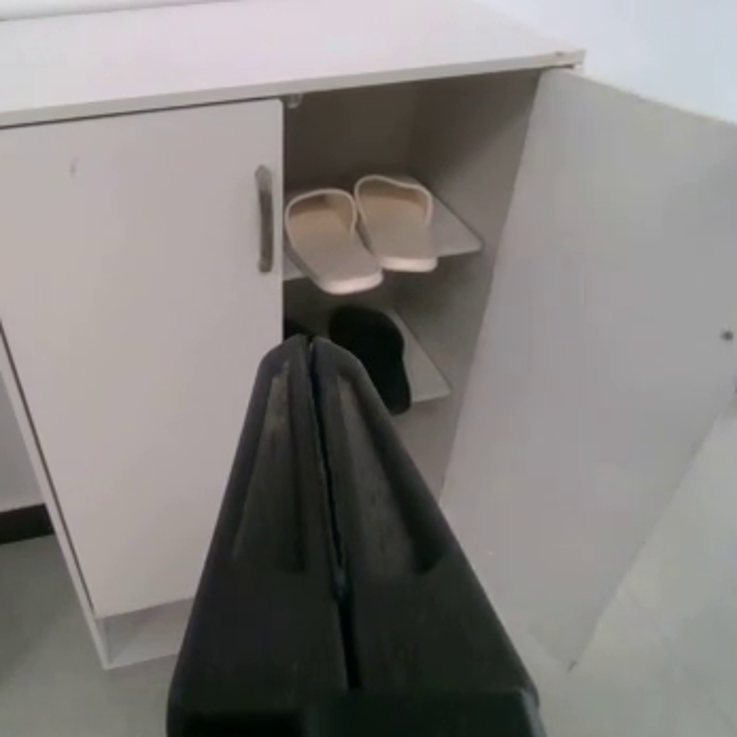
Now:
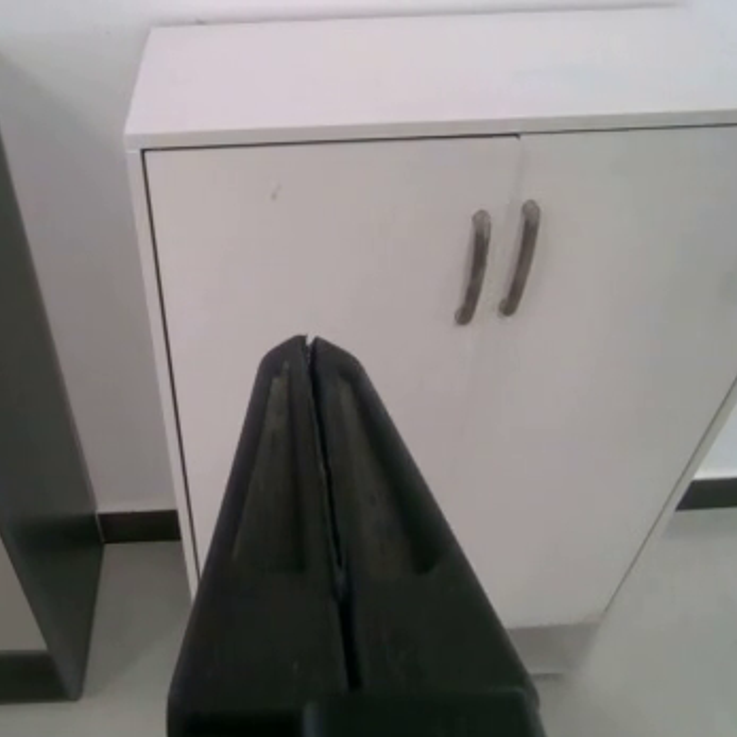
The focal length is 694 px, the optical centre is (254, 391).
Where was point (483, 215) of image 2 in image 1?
[263, 171]
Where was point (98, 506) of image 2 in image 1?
out of view
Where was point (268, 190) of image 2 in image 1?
[66, 164]
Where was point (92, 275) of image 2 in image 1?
out of view
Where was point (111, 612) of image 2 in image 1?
[0, 610]
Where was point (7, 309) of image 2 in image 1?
out of view
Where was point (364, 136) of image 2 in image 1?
[144, 108]
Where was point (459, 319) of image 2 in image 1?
[262, 268]
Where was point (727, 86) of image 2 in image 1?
[450, 46]
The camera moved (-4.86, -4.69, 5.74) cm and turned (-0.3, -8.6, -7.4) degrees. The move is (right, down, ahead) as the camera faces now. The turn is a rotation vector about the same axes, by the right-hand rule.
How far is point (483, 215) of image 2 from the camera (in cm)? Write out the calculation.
Same point in image 1: (263, 171)
Lens distortion: small
Corrected for the turn = (263, 171) rotated by (0.3, 8.6, 7.4) degrees = (397, 173)
Parallax in x = 397 − 483 = -86 px
Pixels from centre = 397 − 254 = 143 px
Depth = (focal length × move right − pixels from centre × move ahead) ÷ parallax = (694 × (-4.86) − 143 × 5.74) ÷ (-86) = (-3372.84 − 820.82) ÷ (-86) = -4193.66 ÷ (-86) = 48.8 cm
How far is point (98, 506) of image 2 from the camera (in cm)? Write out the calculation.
Same point in image 1: out of view, so can't triangulate
Depth ≈ 106.5 cm
